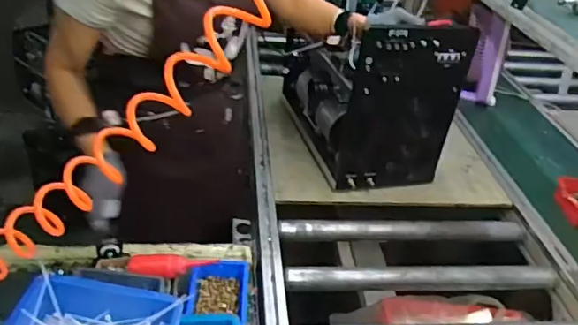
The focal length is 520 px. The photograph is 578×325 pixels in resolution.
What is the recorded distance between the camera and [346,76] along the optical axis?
3.796 ft

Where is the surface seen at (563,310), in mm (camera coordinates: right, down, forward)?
(602, 325, 1132)

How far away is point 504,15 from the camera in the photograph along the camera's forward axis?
1.527 meters

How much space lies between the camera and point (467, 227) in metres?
1.285

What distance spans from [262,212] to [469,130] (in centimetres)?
73.4

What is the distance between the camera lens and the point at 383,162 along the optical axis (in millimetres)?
1259

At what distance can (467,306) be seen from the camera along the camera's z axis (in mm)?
1206

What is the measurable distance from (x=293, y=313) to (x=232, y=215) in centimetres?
34.6

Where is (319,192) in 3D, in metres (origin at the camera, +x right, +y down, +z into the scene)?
(0.073, 0.073, 1.243)

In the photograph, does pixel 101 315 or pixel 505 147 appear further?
pixel 505 147

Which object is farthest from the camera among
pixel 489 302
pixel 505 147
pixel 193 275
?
pixel 505 147

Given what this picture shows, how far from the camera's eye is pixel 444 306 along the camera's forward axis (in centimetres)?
119.6

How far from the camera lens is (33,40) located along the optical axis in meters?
2.589

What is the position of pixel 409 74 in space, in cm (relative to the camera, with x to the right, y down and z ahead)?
(25.9, -18.9, 110.7)

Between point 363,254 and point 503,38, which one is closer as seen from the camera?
point 363,254

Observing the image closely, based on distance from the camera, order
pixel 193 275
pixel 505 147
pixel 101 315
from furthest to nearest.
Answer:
pixel 505 147
pixel 193 275
pixel 101 315

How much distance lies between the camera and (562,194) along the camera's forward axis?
1300 mm

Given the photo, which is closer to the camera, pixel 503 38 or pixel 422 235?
pixel 422 235

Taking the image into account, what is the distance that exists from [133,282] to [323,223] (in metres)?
0.474

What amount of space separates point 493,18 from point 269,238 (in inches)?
40.69

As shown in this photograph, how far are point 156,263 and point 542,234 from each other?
2.968 ft

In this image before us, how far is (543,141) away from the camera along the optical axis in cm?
163.5

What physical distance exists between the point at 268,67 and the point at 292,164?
715 mm
